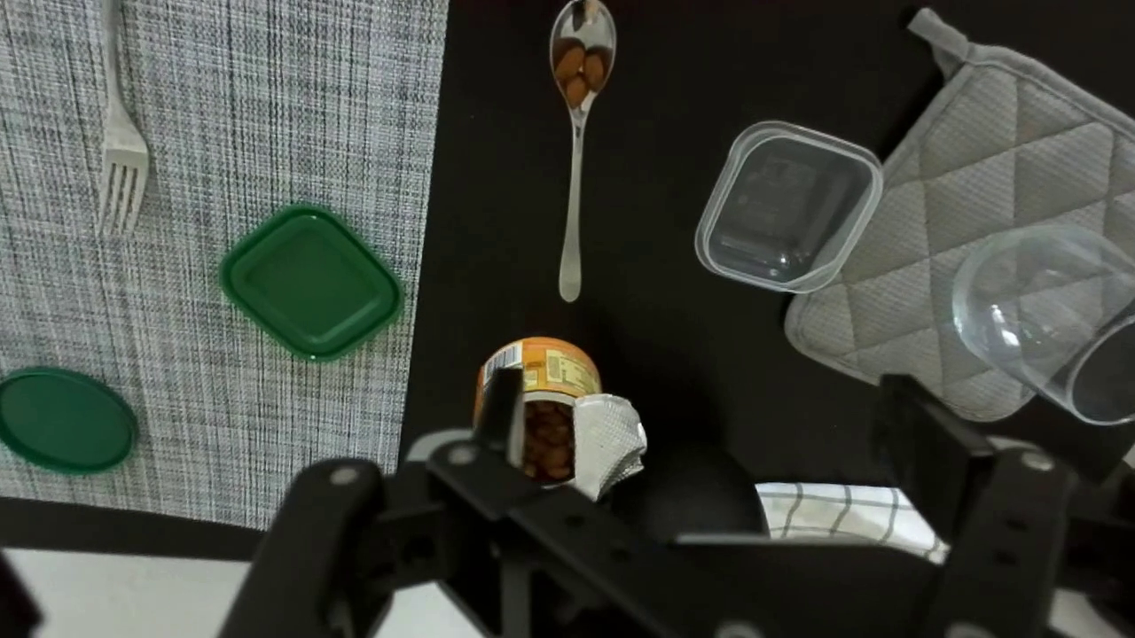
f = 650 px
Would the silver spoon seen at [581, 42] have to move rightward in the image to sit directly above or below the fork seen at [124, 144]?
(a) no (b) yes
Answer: a
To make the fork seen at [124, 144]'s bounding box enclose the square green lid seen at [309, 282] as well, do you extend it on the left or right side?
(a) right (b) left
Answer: a
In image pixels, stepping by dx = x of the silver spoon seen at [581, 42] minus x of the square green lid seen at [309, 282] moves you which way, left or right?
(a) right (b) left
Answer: a
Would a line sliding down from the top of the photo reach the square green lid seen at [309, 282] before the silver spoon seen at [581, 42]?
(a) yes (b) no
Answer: b
